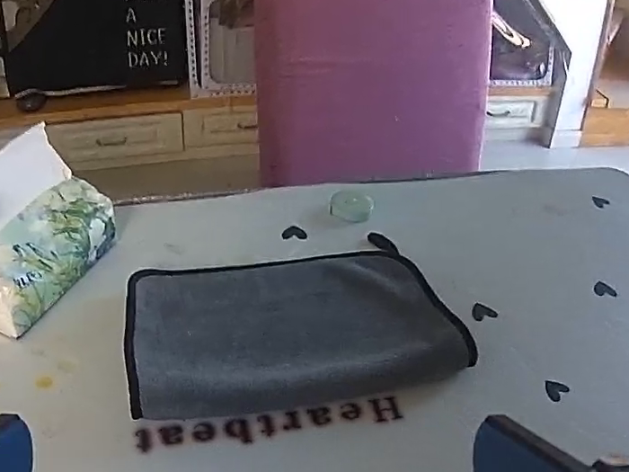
If you ran np.fliplr on the photo, which side would the tissue pack appear on, right or left? -> Right
Compared with panning left, does panning the camera right carry less or more chance of the tissue pack blocking the middle of the view? -> Less
